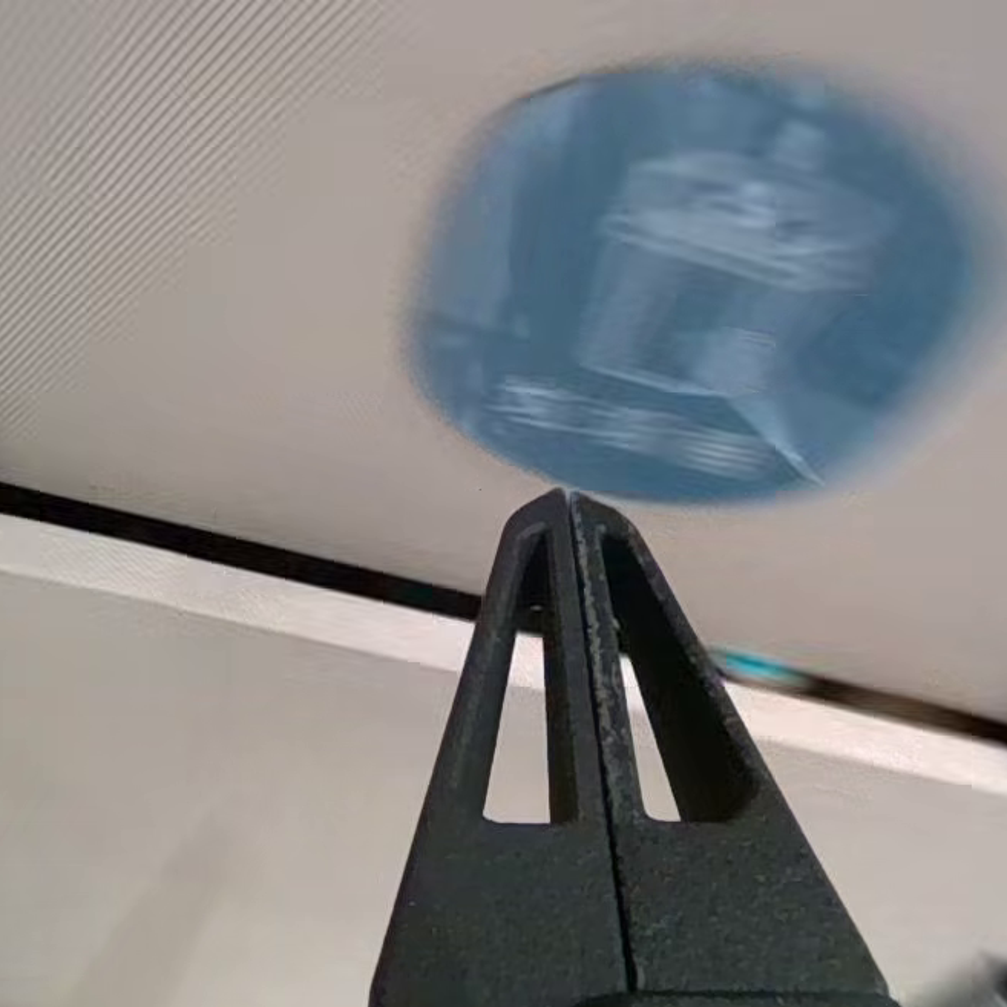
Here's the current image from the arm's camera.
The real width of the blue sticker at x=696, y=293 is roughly 3.7 in.
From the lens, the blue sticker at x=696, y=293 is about 6.8 in away.
